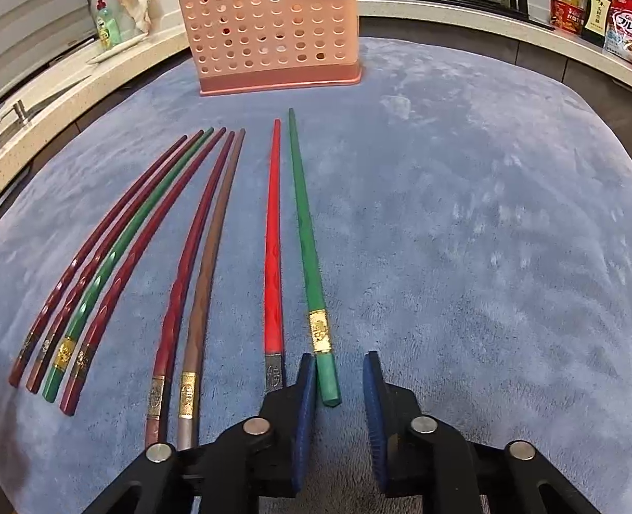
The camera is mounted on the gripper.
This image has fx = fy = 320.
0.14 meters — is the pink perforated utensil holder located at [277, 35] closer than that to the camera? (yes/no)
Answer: no
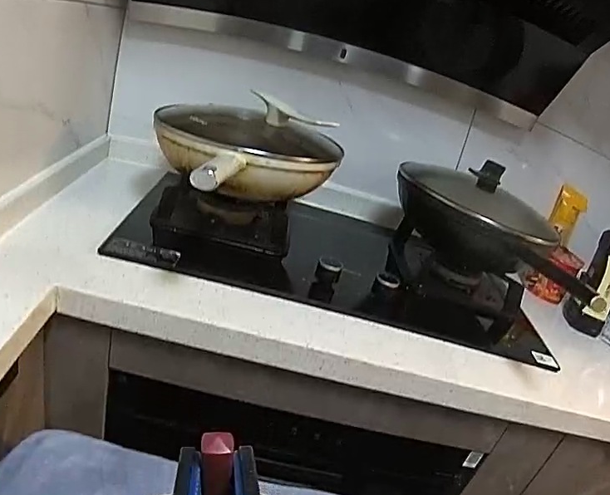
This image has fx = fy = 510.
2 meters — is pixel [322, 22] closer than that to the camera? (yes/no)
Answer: yes
